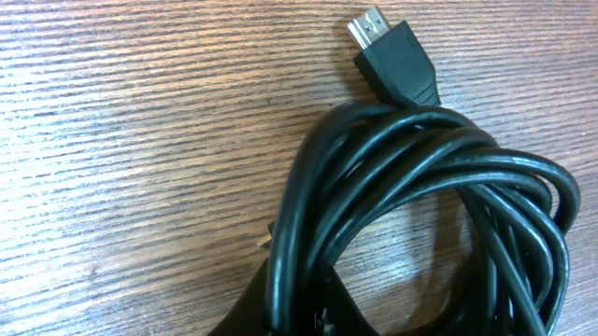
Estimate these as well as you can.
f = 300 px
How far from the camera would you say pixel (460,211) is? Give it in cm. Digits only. 12.9
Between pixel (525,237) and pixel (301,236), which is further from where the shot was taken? pixel (525,237)
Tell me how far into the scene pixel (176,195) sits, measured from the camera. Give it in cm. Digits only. 9.6
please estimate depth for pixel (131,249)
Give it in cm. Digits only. 9.4
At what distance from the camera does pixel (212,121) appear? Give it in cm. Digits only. 9.7
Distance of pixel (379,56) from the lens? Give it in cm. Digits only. 9.8
